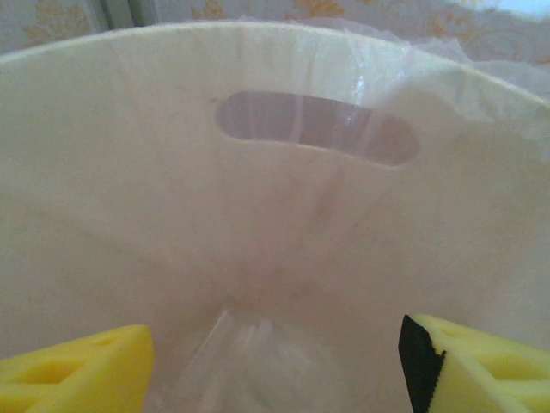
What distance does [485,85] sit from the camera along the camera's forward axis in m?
0.11

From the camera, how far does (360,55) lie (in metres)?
0.12

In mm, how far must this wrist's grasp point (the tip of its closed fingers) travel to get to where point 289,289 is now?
140

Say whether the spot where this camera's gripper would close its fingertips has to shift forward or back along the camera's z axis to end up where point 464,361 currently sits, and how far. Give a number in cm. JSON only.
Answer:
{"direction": "back", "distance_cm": 2.9}

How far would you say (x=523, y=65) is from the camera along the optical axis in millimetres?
153

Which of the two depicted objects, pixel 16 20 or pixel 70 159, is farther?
pixel 16 20

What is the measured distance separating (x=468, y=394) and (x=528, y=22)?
0.16 m

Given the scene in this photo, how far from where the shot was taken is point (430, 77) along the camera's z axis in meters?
0.12

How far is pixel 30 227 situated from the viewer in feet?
0.41

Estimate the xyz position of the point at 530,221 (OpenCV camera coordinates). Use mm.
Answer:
(95, 5, 122)

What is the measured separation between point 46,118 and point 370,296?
187mm

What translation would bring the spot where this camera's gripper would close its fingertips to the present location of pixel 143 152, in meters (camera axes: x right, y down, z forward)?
(-0.054, -0.057, 0.046)

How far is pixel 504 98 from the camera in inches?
4.30

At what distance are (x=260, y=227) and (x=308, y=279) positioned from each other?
52 mm

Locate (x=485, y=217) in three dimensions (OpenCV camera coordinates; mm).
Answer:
(86, 4, 135)

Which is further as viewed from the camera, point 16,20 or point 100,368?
point 16,20

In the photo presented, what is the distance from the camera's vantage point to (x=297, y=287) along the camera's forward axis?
23.0 centimetres

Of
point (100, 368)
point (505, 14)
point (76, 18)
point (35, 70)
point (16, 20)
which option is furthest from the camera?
point (76, 18)

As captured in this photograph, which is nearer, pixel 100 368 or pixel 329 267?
pixel 100 368

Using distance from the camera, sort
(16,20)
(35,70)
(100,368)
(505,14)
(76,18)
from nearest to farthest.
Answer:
(100,368), (35,70), (505,14), (16,20), (76,18)

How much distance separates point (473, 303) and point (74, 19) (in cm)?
30.5

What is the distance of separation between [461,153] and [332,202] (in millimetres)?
68

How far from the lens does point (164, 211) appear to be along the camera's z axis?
0.552 ft

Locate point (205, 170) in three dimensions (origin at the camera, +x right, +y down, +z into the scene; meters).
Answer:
(-0.031, -0.017, 0.161)

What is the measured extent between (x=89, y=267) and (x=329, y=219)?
124 mm

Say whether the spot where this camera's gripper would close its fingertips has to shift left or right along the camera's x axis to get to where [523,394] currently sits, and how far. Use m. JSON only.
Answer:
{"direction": "right", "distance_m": 0.040}

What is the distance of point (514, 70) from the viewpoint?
15.6 cm
